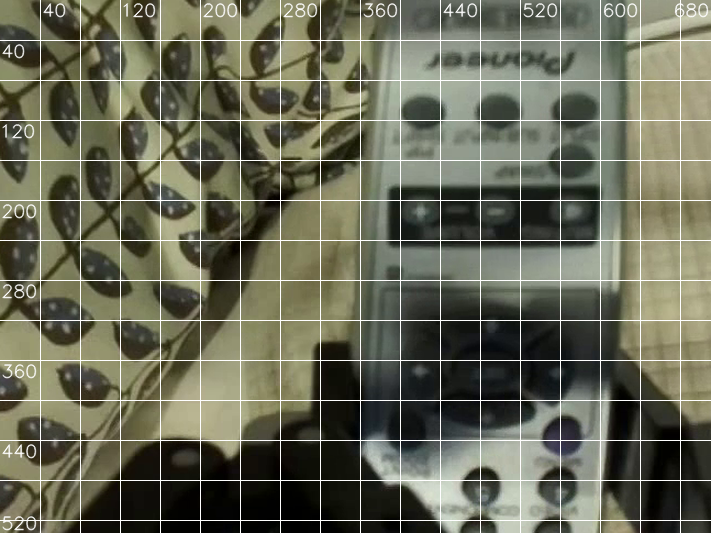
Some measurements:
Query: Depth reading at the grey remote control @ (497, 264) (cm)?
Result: About 14.2 cm
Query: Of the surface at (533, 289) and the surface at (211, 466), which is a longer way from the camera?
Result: The surface at (533, 289)
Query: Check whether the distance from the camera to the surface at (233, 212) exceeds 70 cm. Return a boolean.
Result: False
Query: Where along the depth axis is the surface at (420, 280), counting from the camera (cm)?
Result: About 14.3 cm
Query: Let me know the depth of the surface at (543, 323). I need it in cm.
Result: About 14.2 cm
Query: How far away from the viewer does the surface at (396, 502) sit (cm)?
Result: About 9.9 cm
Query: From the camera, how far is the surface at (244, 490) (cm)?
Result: About 11.6 cm
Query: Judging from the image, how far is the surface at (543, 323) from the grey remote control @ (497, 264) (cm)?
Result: About 1.3 cm
